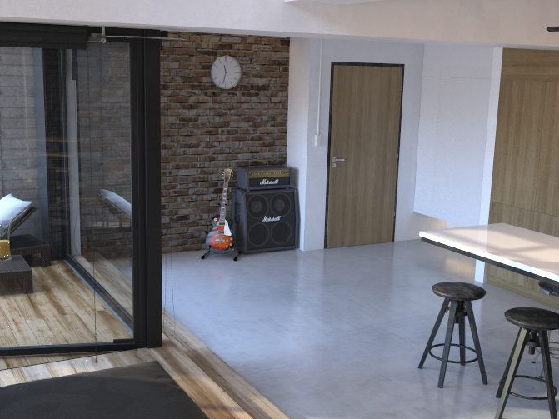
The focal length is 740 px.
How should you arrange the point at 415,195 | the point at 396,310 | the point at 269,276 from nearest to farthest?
the point at 396,310 → the point at 269,276 → the point at 415,195

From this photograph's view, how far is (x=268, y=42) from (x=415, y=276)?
3.06m

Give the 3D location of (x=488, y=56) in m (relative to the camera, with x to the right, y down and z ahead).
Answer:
(2.21, -1.62, 7.82)

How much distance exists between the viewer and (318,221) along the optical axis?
847cm

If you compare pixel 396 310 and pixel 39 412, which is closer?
pixel 39 412

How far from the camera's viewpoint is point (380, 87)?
853cm

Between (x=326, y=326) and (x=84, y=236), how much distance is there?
220cm

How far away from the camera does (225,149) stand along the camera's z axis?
27.1 ft

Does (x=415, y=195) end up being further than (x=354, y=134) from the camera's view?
Yes

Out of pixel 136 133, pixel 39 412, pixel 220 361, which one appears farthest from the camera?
pixel 220 361

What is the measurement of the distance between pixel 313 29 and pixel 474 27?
127 centimetres

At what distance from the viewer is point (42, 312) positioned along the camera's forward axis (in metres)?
4.75

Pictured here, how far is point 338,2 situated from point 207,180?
417 cm

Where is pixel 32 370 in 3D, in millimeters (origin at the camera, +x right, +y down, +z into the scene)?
(-1499, 978, 4484)

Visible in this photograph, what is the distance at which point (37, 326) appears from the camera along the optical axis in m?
4.75

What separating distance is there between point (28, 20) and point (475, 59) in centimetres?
536

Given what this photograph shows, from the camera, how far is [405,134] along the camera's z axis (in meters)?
8.83

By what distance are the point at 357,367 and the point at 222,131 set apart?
3828mm

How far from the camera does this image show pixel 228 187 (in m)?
8.37

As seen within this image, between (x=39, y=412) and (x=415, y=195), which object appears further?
(x=415, y=195)

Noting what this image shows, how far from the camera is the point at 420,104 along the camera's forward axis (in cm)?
886

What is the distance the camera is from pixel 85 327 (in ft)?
15.8

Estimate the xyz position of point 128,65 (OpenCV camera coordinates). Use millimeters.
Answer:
(-927, -886, 4561)
